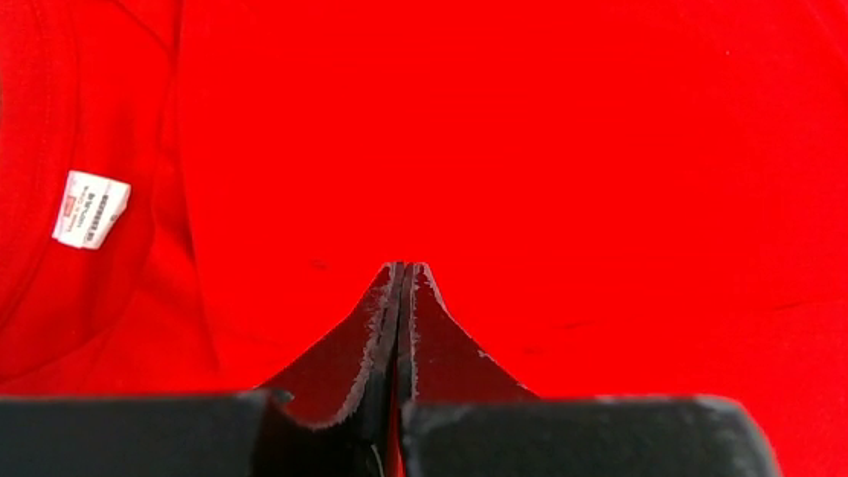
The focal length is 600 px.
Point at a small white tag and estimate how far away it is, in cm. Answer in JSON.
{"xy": [96, 200], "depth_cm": 20.2}
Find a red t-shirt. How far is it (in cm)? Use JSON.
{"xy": [540, 57], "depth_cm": 30.5}
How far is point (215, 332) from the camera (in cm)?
22.8
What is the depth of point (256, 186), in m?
0.241
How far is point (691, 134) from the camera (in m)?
0.337
